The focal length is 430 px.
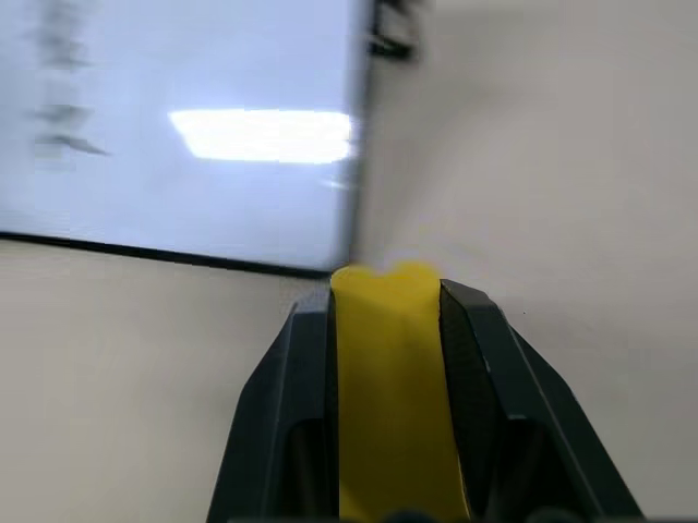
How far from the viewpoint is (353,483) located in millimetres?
81

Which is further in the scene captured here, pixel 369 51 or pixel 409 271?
pixel 369 51

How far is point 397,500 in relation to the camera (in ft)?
0.254

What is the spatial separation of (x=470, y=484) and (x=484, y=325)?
2.6cm

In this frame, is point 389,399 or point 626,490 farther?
point 389,399

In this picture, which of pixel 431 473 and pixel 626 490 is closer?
pixel 626 490

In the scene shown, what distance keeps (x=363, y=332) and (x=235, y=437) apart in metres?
0.038

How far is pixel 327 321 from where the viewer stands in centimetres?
7.9

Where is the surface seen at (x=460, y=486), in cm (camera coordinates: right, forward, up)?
(2.1, 7.7, -4.1)

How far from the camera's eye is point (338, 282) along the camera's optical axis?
9.5 cm

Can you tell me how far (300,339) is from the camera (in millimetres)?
71

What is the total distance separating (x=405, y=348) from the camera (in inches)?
3.54

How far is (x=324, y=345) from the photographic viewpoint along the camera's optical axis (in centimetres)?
7.0

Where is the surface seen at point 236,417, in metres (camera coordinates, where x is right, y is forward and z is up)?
(-0.016, 0.063, -0.023)

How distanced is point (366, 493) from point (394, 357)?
0.085 feet

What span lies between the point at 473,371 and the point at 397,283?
0.099ft

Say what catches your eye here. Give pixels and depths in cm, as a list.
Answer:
- yellow eraser [393, 372]: 8.8 cm

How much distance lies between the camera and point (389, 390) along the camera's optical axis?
0.285 feet
